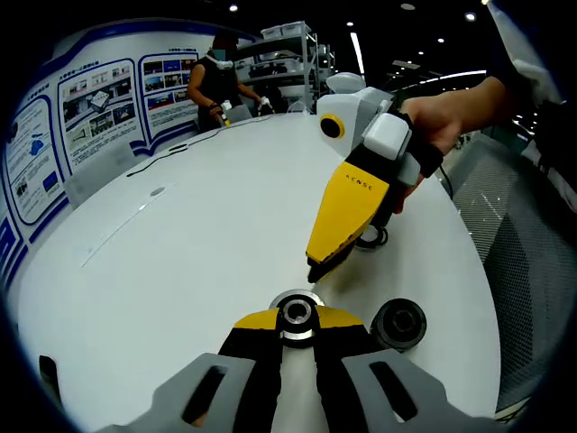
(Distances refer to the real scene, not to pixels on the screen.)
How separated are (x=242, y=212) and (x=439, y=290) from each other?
0.846ft

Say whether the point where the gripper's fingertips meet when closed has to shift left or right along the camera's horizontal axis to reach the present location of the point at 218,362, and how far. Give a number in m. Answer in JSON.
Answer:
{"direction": "left", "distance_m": 0.032}

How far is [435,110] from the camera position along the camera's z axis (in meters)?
0.115

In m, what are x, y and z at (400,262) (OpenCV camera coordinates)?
(0.109, 0.042, 0.169)

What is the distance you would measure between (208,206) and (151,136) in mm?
2133

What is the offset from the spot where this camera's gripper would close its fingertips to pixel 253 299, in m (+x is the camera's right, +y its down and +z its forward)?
(-0.037, 0.008, 0.038)

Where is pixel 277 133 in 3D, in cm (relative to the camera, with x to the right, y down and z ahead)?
(-6.1, -34.2, 68.9)

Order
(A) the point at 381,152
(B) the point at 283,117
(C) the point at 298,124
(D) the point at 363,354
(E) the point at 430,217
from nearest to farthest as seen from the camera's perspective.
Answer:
(D) the point at 363,354 → (A) the point at 381,152 → (E) the point at 430,217 → (C) the point at 298,124 → (B) the point at 283,117

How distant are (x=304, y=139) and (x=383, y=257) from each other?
50.9 centimetres

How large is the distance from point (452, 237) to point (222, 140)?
82.8 centimetres

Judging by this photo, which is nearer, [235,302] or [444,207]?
[235,302]

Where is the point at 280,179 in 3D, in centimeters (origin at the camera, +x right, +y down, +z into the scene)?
(-2.2, -7.5, 33.6)

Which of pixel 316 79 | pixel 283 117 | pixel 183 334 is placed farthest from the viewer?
pixel 316 79

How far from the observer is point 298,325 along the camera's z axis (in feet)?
0.355

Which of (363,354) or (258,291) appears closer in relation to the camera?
(363,354)

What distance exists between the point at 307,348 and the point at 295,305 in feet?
0.119

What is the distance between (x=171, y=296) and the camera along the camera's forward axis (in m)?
0.153

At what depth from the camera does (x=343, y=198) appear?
0.092 m

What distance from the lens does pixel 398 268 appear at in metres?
0.164

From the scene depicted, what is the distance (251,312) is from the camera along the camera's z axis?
0.143 metres

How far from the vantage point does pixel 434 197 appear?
0.264 m

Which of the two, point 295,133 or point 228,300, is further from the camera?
point 295,133

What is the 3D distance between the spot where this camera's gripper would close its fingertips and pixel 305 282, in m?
0.049

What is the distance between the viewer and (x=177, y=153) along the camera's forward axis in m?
0.674

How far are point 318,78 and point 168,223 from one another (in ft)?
10.466

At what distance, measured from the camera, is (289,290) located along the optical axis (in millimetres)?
137

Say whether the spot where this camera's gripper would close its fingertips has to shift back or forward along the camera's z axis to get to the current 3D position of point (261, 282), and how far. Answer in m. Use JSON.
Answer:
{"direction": "forward", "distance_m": 0.052}
